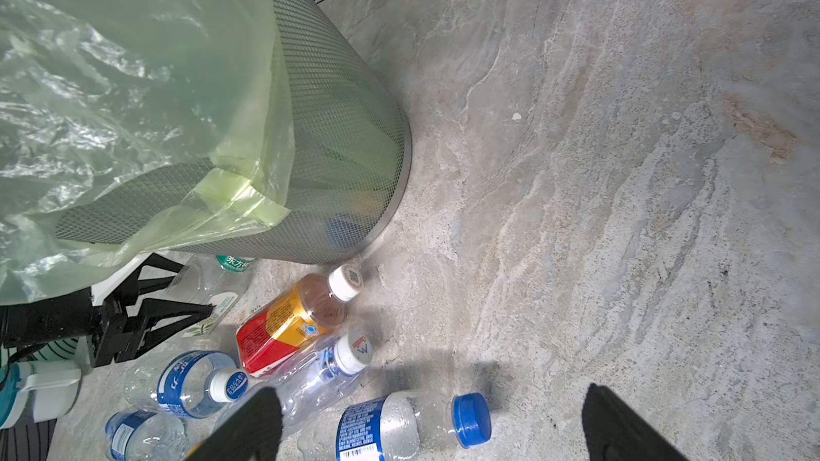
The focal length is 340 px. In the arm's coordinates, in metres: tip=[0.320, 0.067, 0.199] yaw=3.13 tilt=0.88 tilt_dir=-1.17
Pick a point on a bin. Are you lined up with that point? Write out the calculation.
Bin: at (329, 149)
Where the gripper would land if it went straight down: (537, 363)
Offset right in the picture ≈ -0.120 m
Offset up in the picture ≈ 0.141 m
Picture right, in the arm's axes = (cos(yaw), sin(yaw)) = (cos(3.13), sin(3.13)) = (-1.000, 0.012)
Picture up, in the arm's axes = (-sin(yaw), cos(yaw)) = (-0.012, -1.000)
Move = offset right * picture right + offset up * picture up = -0.120 * (-1.000, 0.012) + 0.141 * (-0.012, -1.000) = (0.118, -0.142) m
Goal = tip + move = (0.320, 0.067) + (0.118, -0.142) = (0.438, -0.075) m
Distance to move = sqrt(0.118^2 + (-0.142)^2) = 0.185 m
Lined up (within 0.02 m)? 0.185 >= 0.02, so no
